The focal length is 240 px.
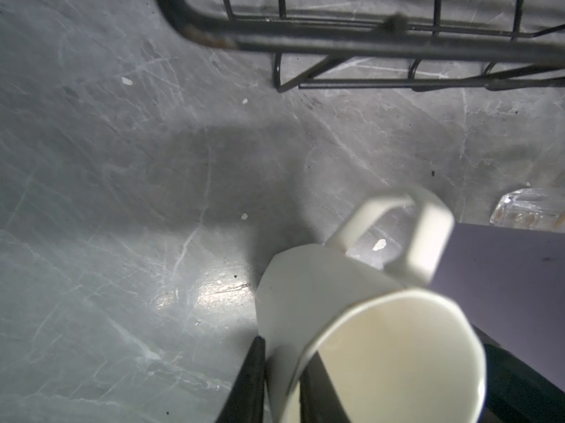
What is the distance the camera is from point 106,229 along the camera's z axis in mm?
150

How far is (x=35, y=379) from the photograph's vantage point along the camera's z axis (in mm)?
153

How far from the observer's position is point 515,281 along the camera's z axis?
13.5 centimetres

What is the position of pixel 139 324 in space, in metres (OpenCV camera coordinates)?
(-0.099, 0.074, 0.164)

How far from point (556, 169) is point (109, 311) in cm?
42.4

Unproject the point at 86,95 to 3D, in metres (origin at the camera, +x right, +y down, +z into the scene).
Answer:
(-0.113, -0.063, 0.137)

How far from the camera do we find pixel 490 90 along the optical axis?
0.208 metres

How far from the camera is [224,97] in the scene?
0.156 m

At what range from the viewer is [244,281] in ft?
0.587

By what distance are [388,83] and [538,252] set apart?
14.0cm

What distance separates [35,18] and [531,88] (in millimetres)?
374

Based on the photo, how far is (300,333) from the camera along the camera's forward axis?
76mm

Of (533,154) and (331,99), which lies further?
(533,154)

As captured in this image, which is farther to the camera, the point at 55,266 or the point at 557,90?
the point at 557,90

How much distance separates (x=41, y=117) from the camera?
134 mm

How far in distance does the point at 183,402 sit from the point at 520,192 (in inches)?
14.11

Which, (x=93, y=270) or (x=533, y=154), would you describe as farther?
(x=533, y=154)
